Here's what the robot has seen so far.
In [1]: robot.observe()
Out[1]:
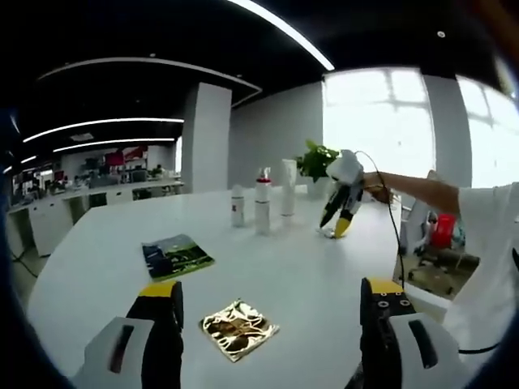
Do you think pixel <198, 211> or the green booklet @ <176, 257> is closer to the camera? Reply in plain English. Weighing pixel <198, 211> against the green booklet @ <176, 257> for camera distance, the nearer is the green booklet @ <176, 257>.
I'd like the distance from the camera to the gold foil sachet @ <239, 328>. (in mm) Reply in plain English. The estimated depth of the gold foil sachet @ <239, 328> from the camera is 145mm.
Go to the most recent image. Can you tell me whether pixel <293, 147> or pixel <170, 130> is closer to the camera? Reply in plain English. Out of pixel <293, 147> and pixel <170, 130>, closest to the camera is pixel <293, 147>.
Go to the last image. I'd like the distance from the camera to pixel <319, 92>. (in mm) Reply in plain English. The distance from the camera to pixel <319, 92> is 2247mm.
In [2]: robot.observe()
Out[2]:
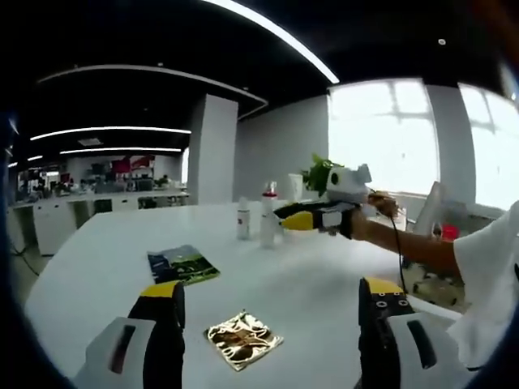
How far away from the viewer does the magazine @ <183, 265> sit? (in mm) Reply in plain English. The camera sees the magazine @ <183, 265> at a depth of 288mm.
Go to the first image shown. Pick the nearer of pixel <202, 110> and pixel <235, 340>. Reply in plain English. Of pixel <202, 110> and pixel <235, 340>, the camera is closer to pixel <235, 340>.
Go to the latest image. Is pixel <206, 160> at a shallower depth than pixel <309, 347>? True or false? false
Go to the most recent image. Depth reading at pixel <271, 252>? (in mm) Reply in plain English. By my estimate, pixel <271, 252> is 400mm from the camera.
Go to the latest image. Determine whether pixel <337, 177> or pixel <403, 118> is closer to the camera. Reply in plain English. Looking at pixel <337, 177> and pixel <403, 118>, what sits nearer the lens is pixel <337, 177>.
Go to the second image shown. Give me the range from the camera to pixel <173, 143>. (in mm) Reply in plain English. Pixel <173, 143> appears at a camera distance of 4399mm.
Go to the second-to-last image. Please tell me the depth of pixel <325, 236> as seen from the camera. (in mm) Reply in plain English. Relative to the camera, pixel <325, 236> sits at a depth of 414mm.
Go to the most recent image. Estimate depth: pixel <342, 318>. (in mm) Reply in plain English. The distance from the camera to pixel <342, 318> comes out to 168mm.
